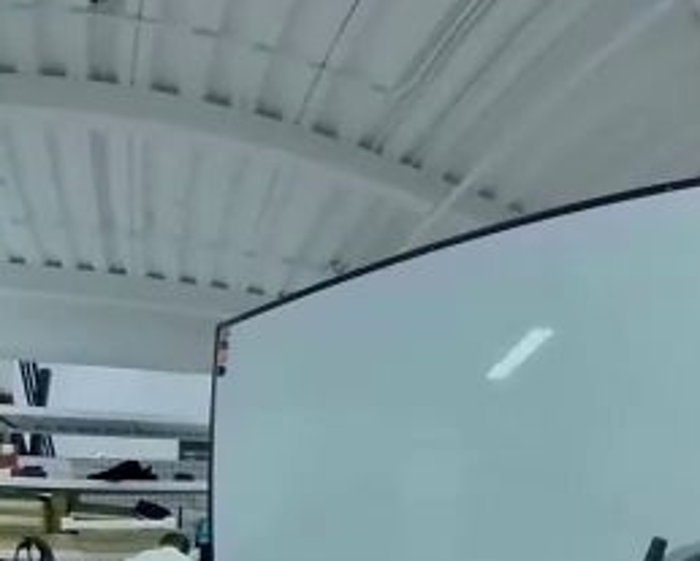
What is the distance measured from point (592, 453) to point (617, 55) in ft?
5.681

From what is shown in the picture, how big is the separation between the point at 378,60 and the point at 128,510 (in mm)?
2638

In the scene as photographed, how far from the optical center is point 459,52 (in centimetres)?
158.7

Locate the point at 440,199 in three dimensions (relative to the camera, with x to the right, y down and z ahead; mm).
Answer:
(447, -422, 2114)

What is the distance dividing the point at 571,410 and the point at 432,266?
373 mm

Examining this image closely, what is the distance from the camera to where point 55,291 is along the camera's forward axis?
2.619 metres

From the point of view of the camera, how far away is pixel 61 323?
9.567 feet

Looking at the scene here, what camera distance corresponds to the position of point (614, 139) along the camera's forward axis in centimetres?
184.5

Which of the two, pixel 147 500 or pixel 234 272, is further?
pixel 234 272

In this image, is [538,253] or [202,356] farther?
[202,356]

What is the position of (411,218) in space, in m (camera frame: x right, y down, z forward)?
(0.347, -0.369, 2.451)

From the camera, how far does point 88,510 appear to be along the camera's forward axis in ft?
6.546

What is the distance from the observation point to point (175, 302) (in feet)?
9.510

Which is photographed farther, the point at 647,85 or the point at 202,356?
the point at 202,356

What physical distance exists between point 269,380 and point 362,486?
0.339 m

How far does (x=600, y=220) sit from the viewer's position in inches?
25.16

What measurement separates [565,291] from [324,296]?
497mm

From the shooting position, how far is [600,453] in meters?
0.477

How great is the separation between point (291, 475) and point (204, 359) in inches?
107.74

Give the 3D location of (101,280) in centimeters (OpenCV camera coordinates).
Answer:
(-169.5, -7.6, 275.5)

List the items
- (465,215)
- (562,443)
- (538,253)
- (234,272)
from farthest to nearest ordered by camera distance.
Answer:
1. (234,272)
2. (465,215)
3. (538,253)
4. (562,443)

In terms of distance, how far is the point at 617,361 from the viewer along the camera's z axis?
524 mm

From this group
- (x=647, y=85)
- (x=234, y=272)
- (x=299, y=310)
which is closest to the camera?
(x=299, y=310)
